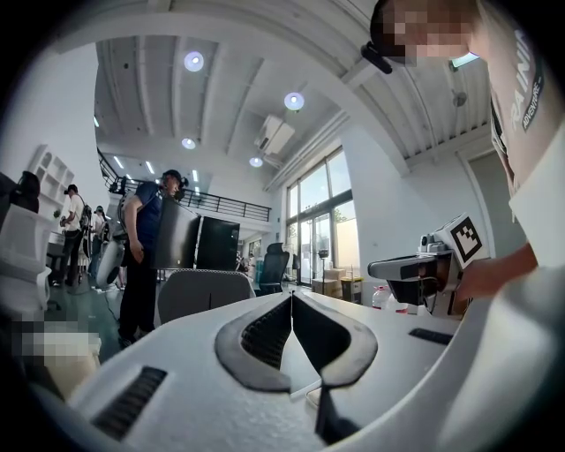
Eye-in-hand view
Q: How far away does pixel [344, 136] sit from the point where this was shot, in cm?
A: The distance between the lens and pixel [344, 136] is 316.0 cm.
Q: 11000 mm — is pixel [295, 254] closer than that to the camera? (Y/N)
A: Y.
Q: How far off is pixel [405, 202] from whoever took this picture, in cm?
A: The camera sees pixel [405, 202] at a depth of 188.3 cm.
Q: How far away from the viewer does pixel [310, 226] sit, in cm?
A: From where the picture was taken, pixel [310, 226] is about 445.5 cm away.
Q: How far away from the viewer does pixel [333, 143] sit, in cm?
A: The camera is separated from pixel [333, 143] by 357.8 cm.
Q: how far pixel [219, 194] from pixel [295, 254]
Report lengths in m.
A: The distance of pixel [219, 194] from pixel [295, 254] is about 4.087 m.
